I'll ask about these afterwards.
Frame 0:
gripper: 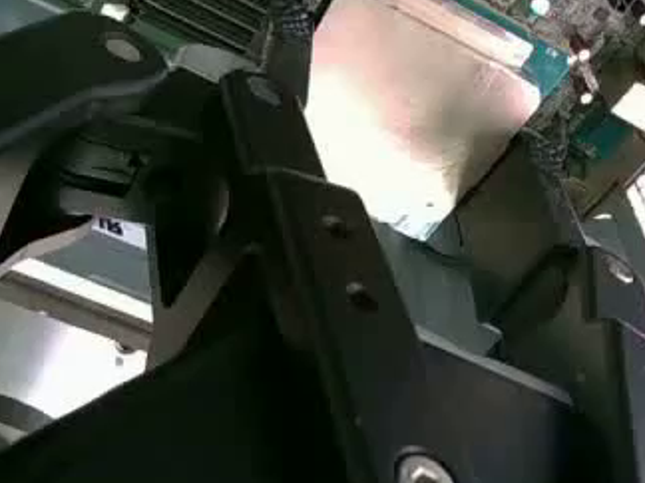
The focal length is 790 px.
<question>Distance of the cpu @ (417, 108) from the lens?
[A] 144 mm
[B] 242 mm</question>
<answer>A</answer>
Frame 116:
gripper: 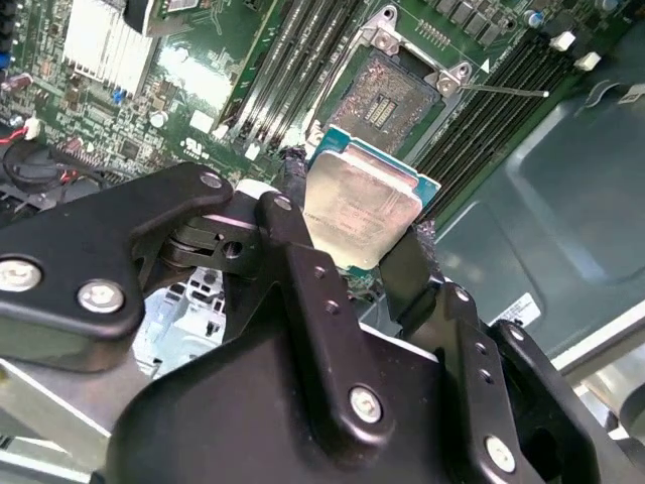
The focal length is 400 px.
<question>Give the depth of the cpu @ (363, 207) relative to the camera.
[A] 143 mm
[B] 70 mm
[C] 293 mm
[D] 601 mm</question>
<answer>A</answer>
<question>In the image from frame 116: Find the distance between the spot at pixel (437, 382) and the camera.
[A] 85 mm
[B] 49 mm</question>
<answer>A</answer>
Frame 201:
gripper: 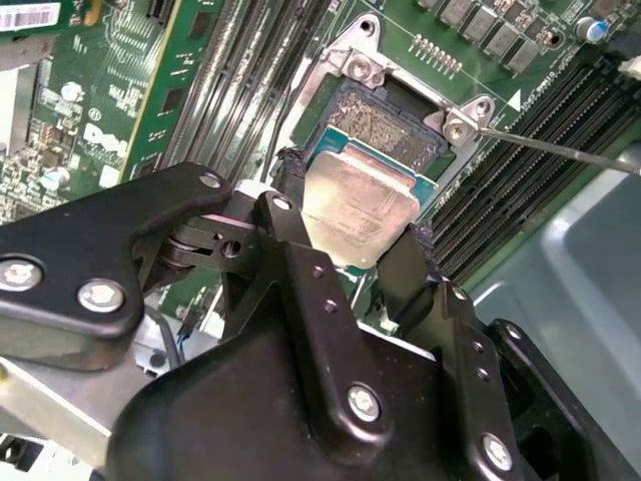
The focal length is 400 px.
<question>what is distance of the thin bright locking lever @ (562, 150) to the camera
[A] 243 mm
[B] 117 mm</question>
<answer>B</answer>
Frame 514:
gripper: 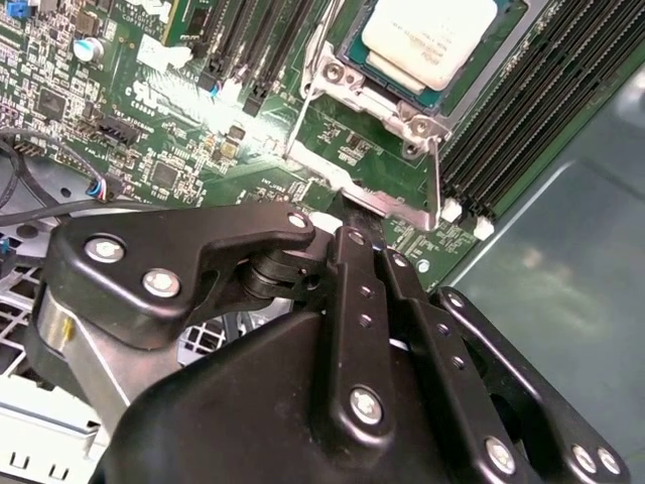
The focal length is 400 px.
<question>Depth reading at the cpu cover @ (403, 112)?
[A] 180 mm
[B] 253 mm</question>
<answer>A</answer>
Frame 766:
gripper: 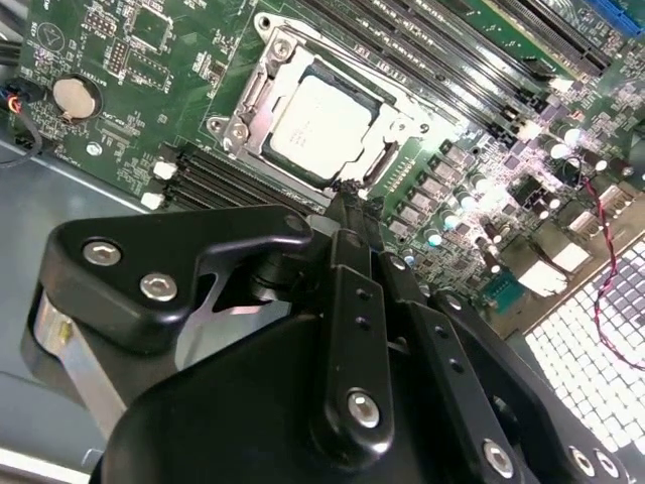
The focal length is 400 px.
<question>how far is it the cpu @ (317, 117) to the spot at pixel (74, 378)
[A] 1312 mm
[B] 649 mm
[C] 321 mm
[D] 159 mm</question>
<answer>D</answer>
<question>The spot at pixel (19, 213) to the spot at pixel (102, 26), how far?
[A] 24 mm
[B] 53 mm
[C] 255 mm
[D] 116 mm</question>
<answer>D</answer>
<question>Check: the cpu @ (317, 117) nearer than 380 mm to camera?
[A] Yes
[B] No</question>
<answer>A</answer>
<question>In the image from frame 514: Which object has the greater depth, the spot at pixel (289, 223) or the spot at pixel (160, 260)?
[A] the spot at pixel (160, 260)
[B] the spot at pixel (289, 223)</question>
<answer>B</answer>
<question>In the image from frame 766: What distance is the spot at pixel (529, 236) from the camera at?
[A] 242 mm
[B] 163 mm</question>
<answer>A</answer>
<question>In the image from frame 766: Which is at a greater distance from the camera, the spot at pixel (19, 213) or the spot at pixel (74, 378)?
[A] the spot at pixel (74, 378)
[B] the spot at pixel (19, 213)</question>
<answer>B</answer>
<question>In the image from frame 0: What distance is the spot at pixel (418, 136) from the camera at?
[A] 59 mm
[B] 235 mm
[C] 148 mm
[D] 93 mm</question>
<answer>C</answer>
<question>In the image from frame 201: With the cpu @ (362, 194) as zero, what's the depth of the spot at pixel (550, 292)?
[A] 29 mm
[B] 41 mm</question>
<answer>A</answer>
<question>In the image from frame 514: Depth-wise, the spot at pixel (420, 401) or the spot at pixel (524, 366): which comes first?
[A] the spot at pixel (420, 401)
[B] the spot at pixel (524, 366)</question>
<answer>A</answer>
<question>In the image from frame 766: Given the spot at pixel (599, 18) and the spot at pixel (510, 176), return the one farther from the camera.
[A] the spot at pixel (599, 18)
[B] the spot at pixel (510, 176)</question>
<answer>B</answer>
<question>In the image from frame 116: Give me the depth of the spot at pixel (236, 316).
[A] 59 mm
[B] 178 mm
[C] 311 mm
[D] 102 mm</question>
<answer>D</answer>
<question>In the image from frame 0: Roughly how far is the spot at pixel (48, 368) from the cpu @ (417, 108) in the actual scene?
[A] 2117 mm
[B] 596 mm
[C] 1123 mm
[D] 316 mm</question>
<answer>D</answer>
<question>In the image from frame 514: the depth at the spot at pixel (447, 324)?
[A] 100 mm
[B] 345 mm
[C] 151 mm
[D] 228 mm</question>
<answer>A</answer>
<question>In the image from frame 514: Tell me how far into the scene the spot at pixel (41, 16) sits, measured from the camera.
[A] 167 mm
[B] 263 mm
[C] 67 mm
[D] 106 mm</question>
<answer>A</answer>
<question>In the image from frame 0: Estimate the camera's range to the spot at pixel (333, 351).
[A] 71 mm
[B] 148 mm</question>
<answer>A</answer>
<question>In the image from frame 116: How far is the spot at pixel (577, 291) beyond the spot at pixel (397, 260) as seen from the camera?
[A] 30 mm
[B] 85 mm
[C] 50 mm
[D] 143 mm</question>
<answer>A</answer>
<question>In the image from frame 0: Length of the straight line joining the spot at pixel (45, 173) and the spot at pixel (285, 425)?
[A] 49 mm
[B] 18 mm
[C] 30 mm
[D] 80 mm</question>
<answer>A</answer>
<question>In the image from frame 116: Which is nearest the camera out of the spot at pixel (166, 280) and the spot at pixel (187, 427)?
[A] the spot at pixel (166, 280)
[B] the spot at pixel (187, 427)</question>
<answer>B</answer>
